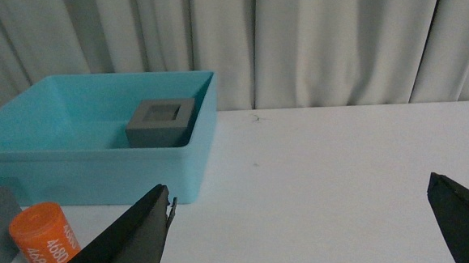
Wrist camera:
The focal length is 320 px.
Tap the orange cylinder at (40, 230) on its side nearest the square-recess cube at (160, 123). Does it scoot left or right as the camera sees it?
left
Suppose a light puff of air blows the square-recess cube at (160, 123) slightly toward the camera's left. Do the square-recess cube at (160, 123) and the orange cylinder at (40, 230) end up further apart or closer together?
closer together
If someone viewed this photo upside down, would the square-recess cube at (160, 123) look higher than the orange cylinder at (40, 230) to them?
no
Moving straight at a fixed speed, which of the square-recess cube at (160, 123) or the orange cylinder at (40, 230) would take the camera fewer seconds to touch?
the orange cylinder
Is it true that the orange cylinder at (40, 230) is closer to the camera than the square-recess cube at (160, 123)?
yes
